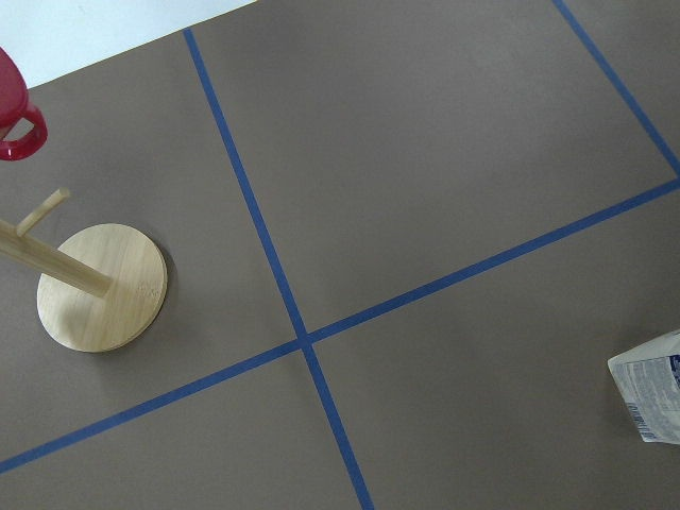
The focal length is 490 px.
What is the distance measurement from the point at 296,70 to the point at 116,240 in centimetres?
26.5

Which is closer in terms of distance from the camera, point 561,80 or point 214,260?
point 214,260

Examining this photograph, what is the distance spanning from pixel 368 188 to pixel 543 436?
27.6cm

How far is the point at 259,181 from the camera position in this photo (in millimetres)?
512

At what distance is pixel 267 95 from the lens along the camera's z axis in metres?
0.543

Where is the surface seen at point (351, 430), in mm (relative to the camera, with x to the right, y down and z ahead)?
(9, 151, 431)

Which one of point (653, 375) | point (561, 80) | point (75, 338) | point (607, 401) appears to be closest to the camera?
point (653, 375)

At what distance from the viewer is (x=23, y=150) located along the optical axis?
0.276 m

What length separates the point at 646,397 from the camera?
14.92 inches

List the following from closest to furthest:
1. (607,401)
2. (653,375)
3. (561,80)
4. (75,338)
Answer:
(653,375)
(607,401)
(75,338)
(561,80)

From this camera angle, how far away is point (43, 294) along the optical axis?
1.569 feet

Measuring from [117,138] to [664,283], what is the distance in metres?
0.568

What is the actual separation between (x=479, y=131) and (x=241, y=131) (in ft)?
0.823

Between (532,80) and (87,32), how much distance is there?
541 mm

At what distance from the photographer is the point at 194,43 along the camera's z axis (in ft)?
1.879

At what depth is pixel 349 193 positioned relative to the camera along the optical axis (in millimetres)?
500

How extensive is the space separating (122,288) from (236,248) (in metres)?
0.113

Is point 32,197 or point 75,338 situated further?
point 32,197

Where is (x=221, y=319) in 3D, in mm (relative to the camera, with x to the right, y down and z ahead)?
(-113, 58, 470)

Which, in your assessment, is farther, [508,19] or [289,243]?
[508,19]

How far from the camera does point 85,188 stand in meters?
0.524

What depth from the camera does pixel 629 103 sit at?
50.8cm

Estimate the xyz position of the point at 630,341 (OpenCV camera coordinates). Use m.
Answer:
(0.256, 0.074, 0.436)
